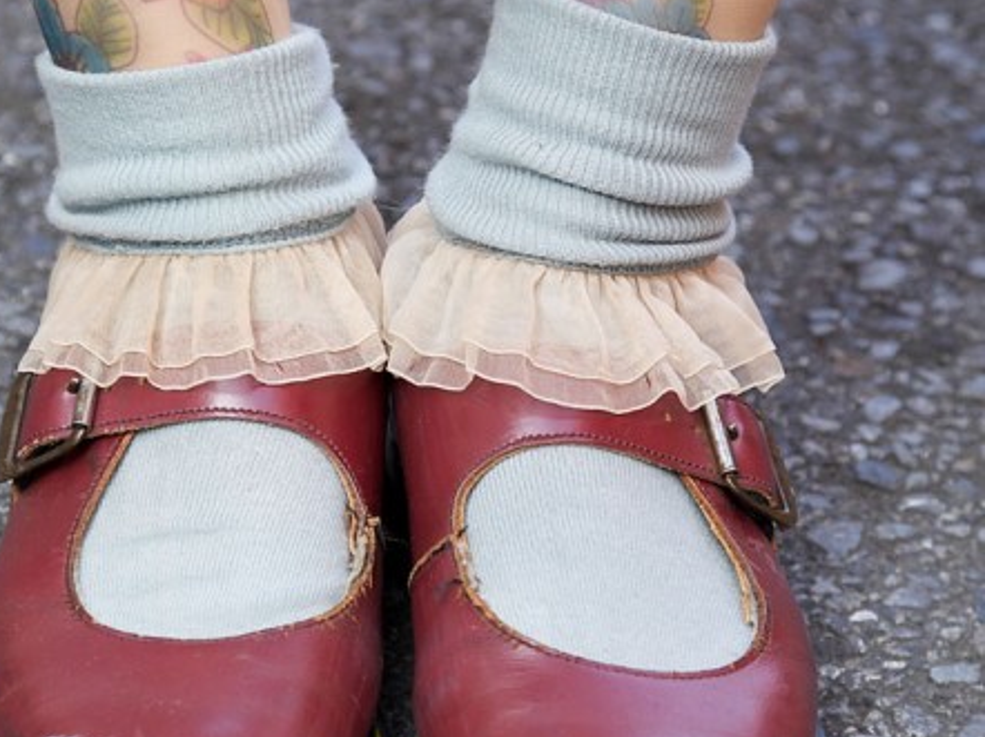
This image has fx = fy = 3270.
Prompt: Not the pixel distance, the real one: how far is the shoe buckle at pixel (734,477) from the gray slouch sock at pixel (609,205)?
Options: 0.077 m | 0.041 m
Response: 0.077 m

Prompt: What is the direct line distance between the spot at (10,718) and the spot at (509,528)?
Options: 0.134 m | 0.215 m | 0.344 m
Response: 0.134 m

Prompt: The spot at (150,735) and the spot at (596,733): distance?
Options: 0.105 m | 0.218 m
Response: 0.105 m

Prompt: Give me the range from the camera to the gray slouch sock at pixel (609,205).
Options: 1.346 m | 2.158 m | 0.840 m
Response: 0.840 m

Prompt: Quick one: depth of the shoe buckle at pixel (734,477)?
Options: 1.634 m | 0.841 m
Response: 0.841 m

